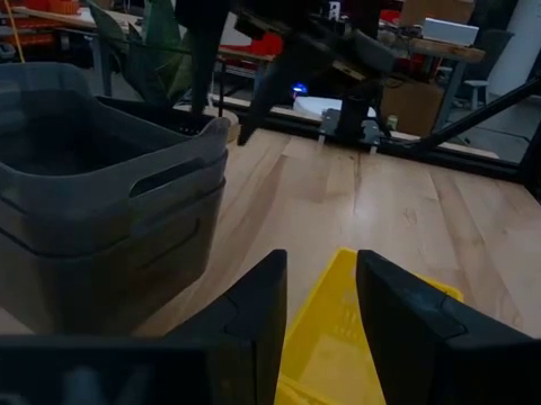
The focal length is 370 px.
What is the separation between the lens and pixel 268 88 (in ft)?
0.765

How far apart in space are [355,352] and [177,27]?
1.376ft

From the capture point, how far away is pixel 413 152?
768 mm

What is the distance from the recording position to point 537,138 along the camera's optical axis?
2.270 ft

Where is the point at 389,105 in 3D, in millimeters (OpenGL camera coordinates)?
(891, 729, -2681)

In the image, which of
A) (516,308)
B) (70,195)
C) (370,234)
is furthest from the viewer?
(370,234)

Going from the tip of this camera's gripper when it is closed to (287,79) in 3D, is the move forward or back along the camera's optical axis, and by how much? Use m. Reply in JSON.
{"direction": "forward", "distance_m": 0.123}

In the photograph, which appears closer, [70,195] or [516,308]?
[70,195]

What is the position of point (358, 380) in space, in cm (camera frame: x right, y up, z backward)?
(7.0, -14.2, -28.3)

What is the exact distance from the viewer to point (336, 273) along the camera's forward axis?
0.319 metres

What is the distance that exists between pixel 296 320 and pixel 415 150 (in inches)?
24.62

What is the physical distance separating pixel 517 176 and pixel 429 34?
5.810 ft

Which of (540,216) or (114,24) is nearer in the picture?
(114,24)

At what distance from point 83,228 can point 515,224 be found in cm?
62.8

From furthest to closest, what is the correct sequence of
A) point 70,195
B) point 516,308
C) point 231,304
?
1. point 516,308
2. point 70,195
3. point 231,304

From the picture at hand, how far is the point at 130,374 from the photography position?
0.034 m

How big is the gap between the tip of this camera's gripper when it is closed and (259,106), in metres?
0.154

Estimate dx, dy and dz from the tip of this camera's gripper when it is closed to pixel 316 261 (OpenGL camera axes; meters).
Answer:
(0.035, -0.047, -0.306)

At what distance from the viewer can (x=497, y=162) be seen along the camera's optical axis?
0.766 meters

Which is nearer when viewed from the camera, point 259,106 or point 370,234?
point 259,106

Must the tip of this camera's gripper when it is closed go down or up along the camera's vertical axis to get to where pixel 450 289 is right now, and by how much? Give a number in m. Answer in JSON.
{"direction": "down", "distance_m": 0.054}

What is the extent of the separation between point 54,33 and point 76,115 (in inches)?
162.98

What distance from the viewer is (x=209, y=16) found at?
217mm

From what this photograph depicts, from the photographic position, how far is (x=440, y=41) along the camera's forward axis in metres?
2.136

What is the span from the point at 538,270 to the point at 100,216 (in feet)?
1.723

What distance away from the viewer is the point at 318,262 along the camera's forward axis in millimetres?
415

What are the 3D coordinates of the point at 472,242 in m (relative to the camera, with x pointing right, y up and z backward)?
(0.290, -0.057, -0.503)
